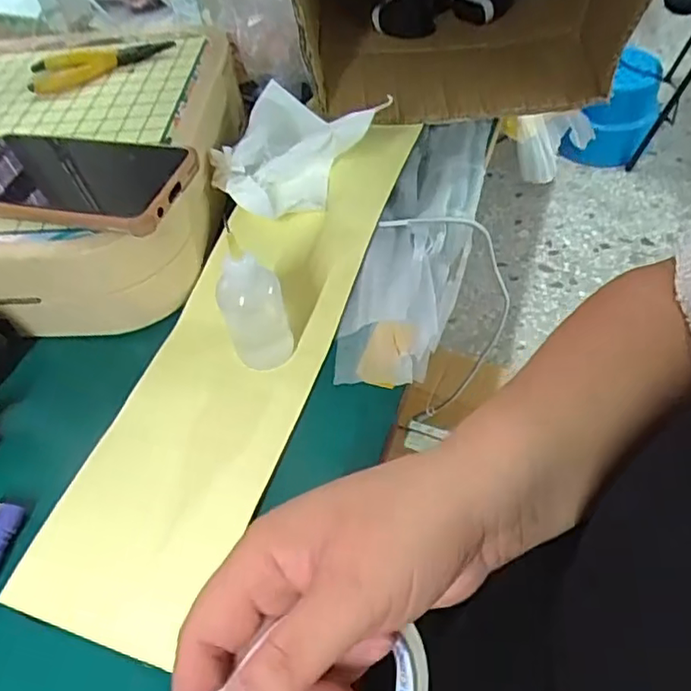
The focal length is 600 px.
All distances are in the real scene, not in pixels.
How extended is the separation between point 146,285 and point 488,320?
3.517ft

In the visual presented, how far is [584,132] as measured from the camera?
29.68 inches

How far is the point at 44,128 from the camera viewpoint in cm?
63.5

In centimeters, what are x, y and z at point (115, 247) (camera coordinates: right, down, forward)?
(-13.8, -5.8, 35.8)

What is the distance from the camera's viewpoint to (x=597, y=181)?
5.216 feet

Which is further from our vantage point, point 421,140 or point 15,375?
point 421,140

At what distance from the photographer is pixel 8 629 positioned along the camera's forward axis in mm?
301

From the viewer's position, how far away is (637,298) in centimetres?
31.3

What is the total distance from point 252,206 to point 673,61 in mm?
1761

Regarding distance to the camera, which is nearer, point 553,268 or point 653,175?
point 553,268

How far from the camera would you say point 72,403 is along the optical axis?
39.1 centimetres

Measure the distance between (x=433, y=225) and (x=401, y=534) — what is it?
0.956 feet

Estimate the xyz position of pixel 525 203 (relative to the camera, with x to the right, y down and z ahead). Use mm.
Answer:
(468, -371, 1562)

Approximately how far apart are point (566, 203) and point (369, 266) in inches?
50.38

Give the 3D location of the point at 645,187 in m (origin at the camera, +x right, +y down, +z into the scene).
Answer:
(0.780, -0.410, 1.558)

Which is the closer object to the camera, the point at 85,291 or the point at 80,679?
the point at 80,679

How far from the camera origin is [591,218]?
4.969ft

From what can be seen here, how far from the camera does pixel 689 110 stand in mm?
1666

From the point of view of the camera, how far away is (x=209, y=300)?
0.382 meters

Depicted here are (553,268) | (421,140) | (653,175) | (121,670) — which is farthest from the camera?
(653,175)

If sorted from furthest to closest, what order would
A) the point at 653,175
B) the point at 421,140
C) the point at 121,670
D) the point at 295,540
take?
the point at 653,175 → the point at 421,140 → the point at 121,670 → the point at 295,540

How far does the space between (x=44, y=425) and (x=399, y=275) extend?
0.250 m

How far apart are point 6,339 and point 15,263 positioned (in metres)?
0.063
